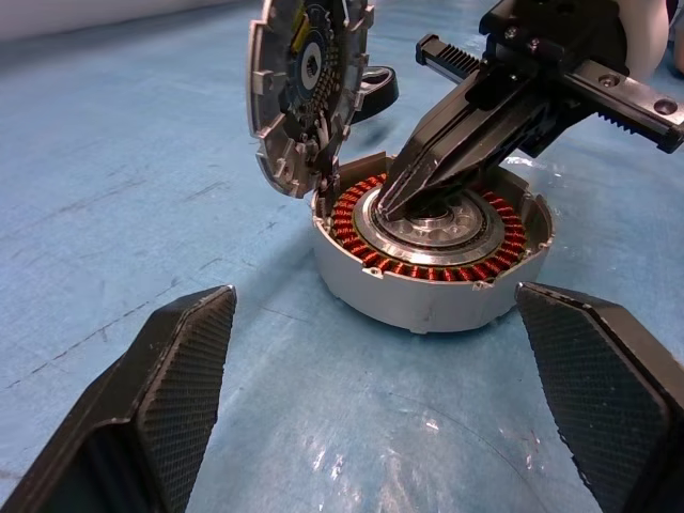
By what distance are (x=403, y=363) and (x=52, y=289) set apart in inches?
5.68

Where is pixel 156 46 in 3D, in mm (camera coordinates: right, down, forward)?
(-206, -243, 469)

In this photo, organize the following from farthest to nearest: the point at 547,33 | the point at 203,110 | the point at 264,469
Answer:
the point at 203,110
the point at 547,33
the point at 264,469

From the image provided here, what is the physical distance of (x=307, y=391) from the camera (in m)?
0.139

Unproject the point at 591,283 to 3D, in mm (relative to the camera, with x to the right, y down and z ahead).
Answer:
(108, 9, 181)

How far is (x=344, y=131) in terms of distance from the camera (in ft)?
0.602

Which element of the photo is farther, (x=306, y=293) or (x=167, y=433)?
(x=306, y=293)

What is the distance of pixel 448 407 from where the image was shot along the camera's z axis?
0.442ft

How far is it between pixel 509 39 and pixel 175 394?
155 mm

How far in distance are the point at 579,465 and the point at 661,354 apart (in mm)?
28

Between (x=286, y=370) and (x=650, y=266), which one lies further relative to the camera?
(x=650, y=266)

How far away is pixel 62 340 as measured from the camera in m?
0.153

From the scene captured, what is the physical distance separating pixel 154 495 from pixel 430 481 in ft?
0.260

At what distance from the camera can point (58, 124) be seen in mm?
302

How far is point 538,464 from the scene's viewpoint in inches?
4.78

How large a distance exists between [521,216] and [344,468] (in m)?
0.121

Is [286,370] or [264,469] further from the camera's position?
[286,370]

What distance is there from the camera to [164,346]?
71mm

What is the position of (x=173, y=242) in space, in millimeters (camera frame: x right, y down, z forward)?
(-78, -10, 198)

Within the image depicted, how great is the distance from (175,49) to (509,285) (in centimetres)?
46.4

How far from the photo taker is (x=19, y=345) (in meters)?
0.151

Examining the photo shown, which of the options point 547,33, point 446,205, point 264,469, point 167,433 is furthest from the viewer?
point 446,205

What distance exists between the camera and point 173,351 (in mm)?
71
